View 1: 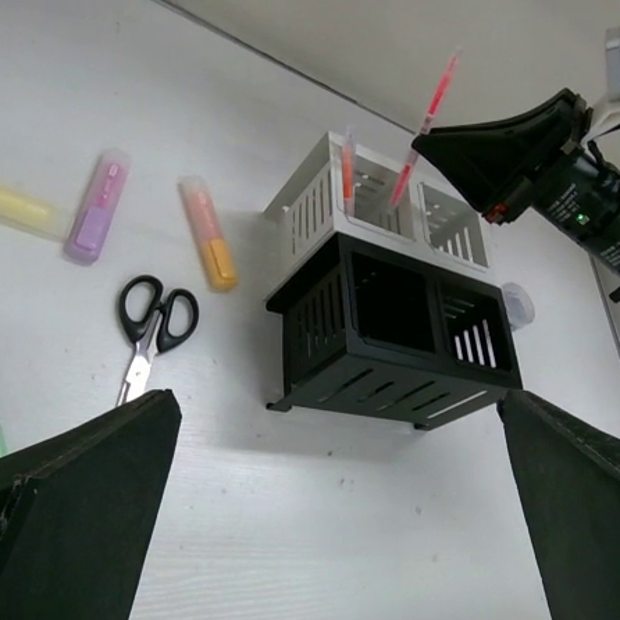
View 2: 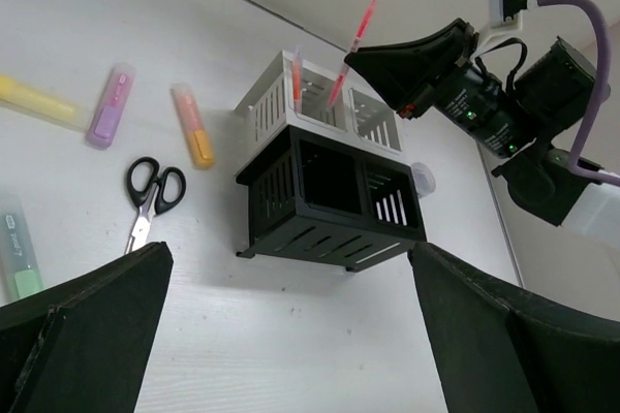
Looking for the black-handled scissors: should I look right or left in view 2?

left

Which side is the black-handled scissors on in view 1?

left

